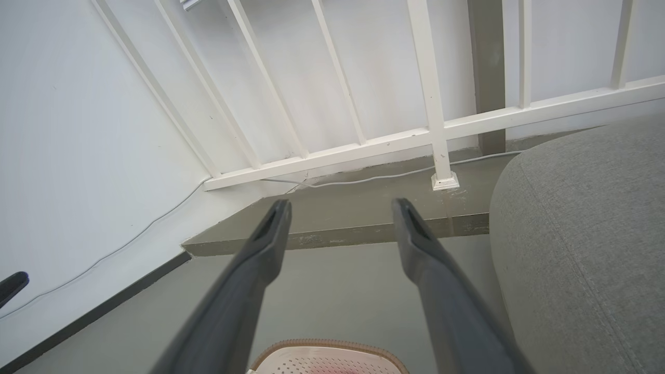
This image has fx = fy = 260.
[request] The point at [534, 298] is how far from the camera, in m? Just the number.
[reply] 0.258
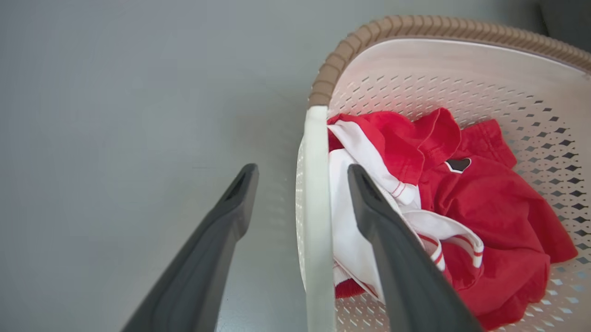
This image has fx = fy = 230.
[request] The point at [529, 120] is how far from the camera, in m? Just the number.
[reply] 0.198
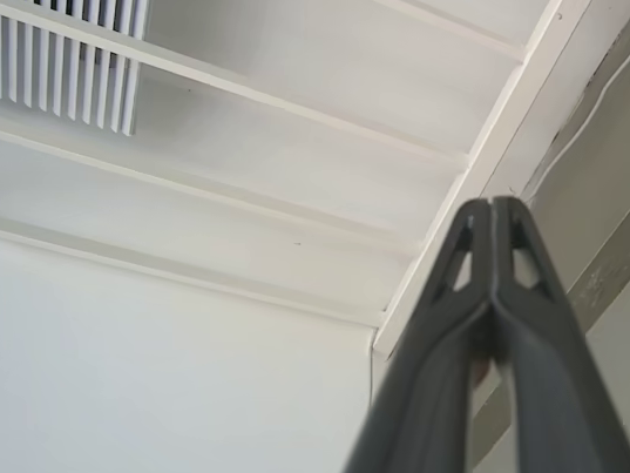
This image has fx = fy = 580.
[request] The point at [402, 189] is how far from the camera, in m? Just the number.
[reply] 1.133
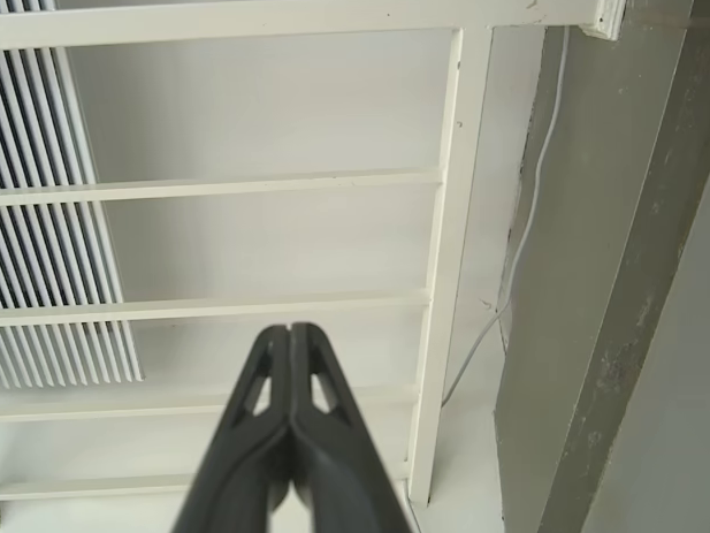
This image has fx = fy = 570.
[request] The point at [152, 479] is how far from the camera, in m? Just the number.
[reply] 0.996
